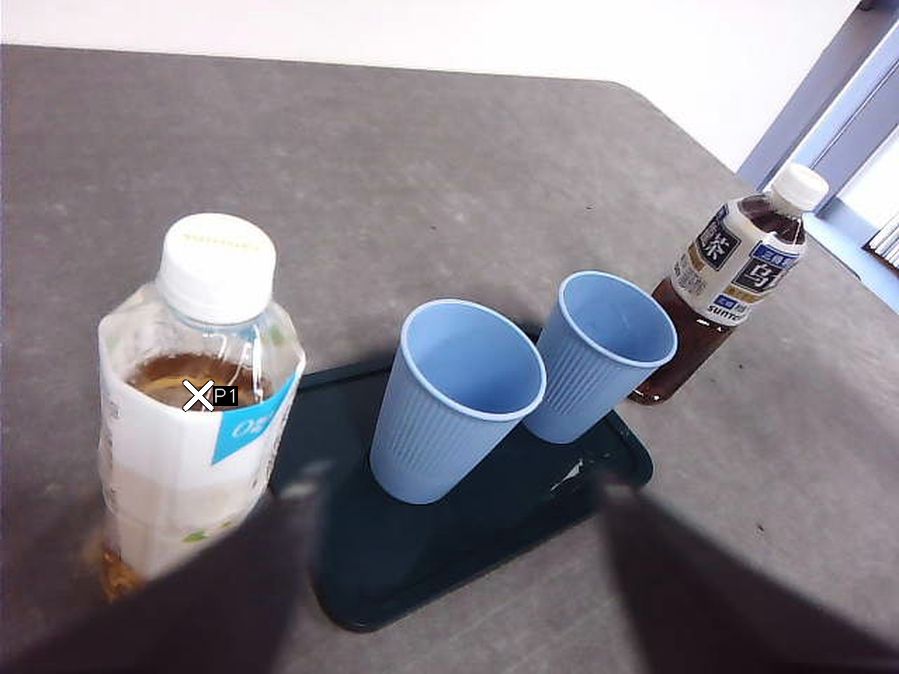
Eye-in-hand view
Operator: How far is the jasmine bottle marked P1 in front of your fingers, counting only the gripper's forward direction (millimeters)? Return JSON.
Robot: {"answer_mm": 69}
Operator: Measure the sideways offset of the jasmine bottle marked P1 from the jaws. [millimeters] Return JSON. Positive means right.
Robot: {"right_mm": -79}
